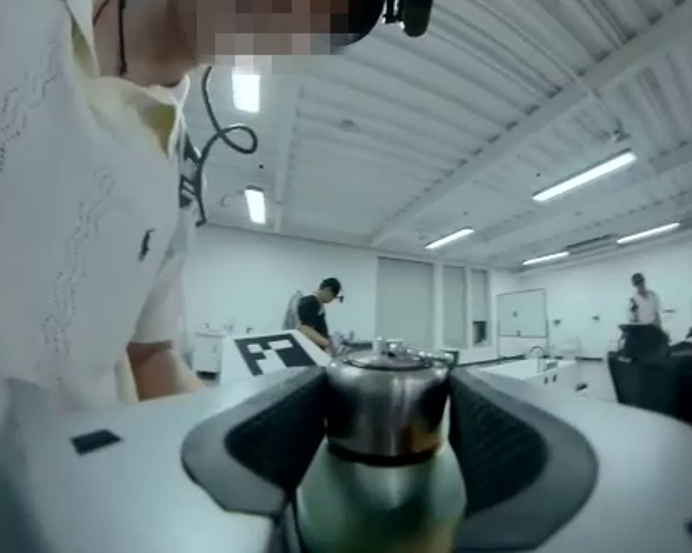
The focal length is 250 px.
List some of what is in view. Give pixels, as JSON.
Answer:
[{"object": "lid", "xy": [387, 405]}]

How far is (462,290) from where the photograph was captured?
189.48 inches

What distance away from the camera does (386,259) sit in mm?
4855

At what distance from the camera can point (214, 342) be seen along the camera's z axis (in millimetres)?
3706

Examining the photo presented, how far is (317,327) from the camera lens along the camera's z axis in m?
2.282
